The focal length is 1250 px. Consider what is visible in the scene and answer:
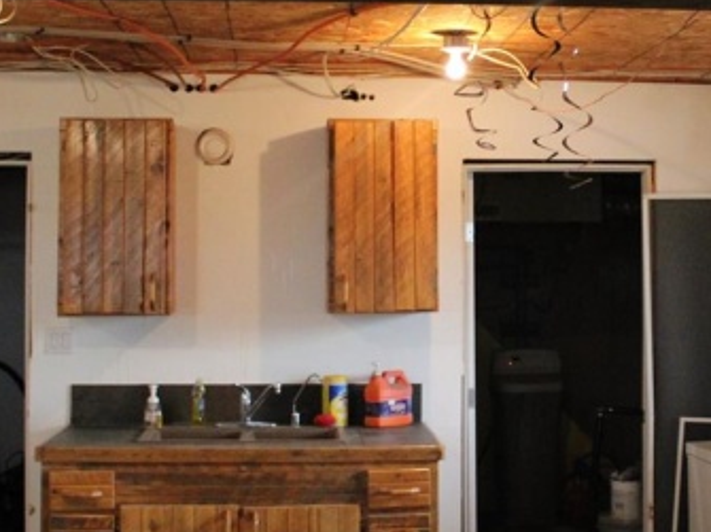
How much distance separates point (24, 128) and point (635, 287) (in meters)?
3.71

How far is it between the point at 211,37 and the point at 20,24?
664mm

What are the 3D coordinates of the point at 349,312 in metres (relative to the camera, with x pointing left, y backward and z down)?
(0.02, -5.26, 0.19)

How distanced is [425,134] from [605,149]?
2.82ft

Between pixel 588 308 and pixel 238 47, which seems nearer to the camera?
pixel 238 47

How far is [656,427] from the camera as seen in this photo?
213 inches

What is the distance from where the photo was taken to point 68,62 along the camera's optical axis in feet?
17.1

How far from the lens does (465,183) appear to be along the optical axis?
550cm

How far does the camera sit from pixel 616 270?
757 centimetres

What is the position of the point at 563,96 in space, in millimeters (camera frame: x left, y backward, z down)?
(-924, -5447, -755)

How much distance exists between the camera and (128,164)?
17.3ft

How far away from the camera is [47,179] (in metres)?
5.45

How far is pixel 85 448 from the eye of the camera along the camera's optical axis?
16.0ft

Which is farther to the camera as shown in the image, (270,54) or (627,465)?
(627,465)

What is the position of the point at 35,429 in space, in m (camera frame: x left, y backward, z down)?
(1.32, -5.47, 0.67)

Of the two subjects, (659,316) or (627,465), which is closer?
(659,316)

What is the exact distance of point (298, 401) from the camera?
543cm

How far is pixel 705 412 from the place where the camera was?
540 centimetres

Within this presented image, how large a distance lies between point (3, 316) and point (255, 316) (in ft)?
8.76

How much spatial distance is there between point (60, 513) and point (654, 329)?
8.32 feet

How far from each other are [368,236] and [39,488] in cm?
170
